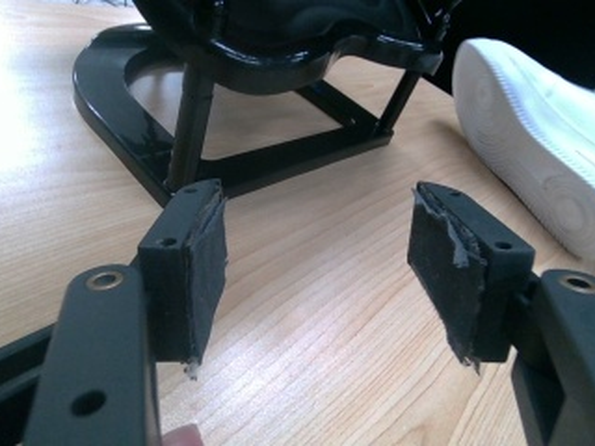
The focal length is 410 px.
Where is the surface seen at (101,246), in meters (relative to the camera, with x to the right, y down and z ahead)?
(-0.104, 0.012, 0.212)

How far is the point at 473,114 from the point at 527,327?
0.435 m

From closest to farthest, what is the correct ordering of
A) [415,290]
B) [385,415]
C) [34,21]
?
[385,415], [415,290], [34,21]

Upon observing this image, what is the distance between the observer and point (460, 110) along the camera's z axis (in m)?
0.476

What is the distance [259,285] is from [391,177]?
0.196m

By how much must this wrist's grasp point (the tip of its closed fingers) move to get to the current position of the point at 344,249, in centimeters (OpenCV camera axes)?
(2.4, 1.6, 16.5)

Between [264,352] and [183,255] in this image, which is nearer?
[183,255]

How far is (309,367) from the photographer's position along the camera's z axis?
0.201 metres

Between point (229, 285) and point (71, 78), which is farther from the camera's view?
point (71, 78)

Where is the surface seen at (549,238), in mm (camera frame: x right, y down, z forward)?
(243, 15, 390)

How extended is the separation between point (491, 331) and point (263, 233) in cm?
18.7

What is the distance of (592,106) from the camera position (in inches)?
15.36

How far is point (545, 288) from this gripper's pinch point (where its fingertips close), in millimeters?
55

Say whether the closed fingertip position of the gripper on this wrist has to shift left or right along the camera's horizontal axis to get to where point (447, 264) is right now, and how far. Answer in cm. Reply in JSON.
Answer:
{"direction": "right", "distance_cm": 2.7}

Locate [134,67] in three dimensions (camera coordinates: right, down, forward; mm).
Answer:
(-143, -137, 352)

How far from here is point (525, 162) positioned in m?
0.410

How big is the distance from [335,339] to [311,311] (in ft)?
0.066

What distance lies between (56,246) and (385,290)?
0.626 ft

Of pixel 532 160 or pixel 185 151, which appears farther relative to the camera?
pixel 532 160

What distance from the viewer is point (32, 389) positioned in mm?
65

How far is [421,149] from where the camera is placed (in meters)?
0.441

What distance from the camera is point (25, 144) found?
247 mm

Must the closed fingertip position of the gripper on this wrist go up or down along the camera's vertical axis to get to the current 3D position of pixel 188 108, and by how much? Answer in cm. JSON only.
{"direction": "up", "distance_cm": 6.2}

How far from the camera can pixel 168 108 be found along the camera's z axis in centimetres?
33.1

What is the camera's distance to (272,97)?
412 millimetres

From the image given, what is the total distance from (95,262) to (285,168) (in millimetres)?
153

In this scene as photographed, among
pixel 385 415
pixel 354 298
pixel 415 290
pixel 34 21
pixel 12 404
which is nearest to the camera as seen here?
pixel 12 404
